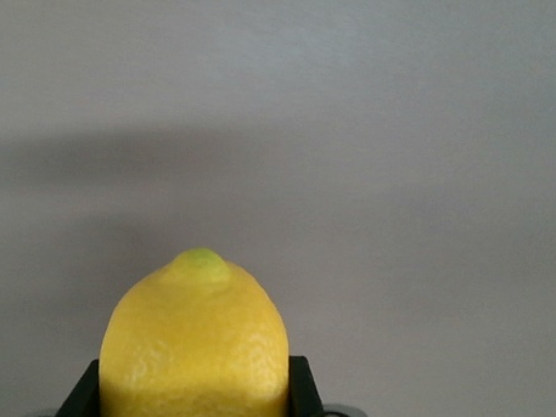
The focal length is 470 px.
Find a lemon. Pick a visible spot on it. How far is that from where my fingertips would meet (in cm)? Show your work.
Where the fingertips would meet: pixel (198, 378), depth ≈ 16.4 cm
Lemon: pixel (195, 351), depth ≈ 13.9 cm
Ahead = object depth − fingertip depth = 13.9 − 16.4 = -2.5 cm
Right of the fingertips ≈ 0.1 cm
Down from the fingertips ≈ -1.7 cm
Straight-line distance = √(ahead² + right² + down²) = √((-2.5)² + 0.1² + (-1.7)²) = 3.0 cm
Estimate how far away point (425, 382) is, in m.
0.32
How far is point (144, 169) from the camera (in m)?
0.28
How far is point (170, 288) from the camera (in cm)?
15.5
